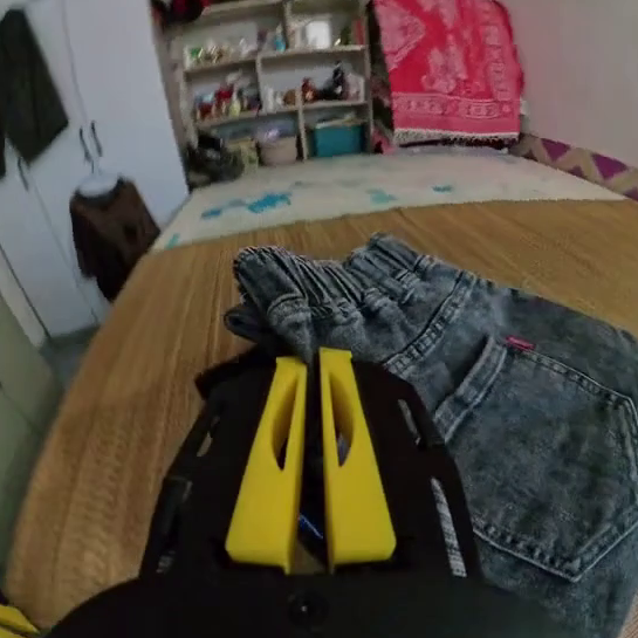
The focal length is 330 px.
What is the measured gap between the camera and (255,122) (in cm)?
225.3

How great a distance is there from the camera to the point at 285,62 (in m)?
2.037

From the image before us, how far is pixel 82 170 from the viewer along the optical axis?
1667 mm

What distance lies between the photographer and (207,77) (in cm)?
203.2

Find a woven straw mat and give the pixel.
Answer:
(138, 368)

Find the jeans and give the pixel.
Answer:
[513, 391]

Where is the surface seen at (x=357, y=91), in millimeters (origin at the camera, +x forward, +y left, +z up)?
(2150, -275, 1669)

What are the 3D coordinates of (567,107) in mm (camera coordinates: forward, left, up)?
(1572, -1587, 1427)

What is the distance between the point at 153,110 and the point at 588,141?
2.575 meters

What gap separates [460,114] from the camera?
6.477ft

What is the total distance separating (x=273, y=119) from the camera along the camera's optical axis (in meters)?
2.261

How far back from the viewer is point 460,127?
201.7 centimetres

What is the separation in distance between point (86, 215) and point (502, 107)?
2883mm

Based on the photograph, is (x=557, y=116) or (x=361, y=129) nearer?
(x=557, y=116)

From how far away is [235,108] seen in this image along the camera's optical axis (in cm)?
207.0

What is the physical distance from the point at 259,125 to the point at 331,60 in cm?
73.6

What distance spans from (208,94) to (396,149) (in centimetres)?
140.7
